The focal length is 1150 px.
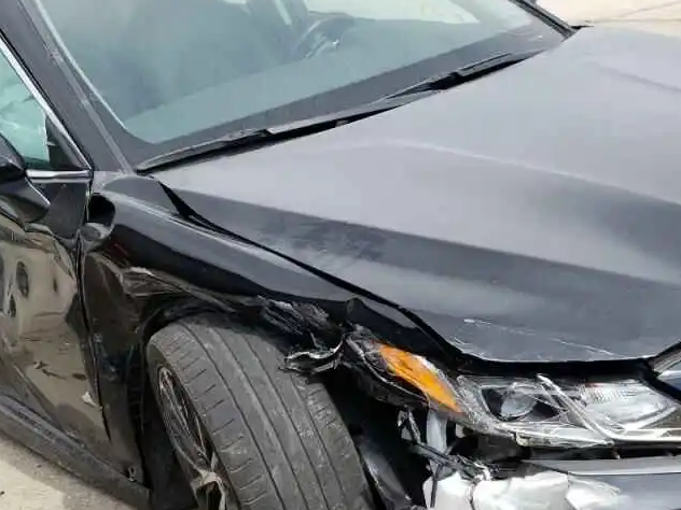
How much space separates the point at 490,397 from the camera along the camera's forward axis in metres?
1.93

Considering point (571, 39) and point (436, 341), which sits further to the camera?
point (571, 39)

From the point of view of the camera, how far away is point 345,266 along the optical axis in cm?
213

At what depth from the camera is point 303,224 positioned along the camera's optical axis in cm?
225

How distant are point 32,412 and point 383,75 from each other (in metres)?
1.33

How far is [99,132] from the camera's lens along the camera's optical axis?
267cm

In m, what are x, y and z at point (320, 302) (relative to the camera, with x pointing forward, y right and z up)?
(2.14, -0.04, -0.09)

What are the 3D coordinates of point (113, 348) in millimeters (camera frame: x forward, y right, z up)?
(2636, -518, -214)

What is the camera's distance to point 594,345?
1875 mm

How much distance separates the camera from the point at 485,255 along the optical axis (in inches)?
81.1

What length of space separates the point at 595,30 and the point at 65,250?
1778 mm

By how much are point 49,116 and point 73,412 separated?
2.44ft

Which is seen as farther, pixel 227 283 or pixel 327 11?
pixel 327 11

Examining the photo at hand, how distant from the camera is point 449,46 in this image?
3.18 m

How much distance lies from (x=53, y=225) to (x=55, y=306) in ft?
0.70

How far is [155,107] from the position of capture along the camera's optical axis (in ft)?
9.04

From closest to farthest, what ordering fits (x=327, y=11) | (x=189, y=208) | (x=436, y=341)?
(x=436, y=341) < (x=189, y=208) < (x=327, y=11)

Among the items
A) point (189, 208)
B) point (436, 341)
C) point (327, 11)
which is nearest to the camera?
point (436, 341)

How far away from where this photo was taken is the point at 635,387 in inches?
73.3

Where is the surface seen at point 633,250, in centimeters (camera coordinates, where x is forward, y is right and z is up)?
(204, 52, 1)

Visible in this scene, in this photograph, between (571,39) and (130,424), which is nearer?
(130,424)

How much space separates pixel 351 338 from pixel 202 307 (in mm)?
425

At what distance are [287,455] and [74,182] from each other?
2.81 ft
